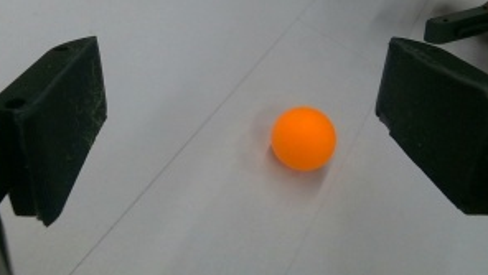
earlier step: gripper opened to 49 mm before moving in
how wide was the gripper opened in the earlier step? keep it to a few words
49 mm
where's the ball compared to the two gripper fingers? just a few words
between the two fingers
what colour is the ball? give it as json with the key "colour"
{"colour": "orange"}
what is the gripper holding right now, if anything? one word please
nothing
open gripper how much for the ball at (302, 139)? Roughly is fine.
39 mm
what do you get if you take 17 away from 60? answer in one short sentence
60 minus 17 is 43.
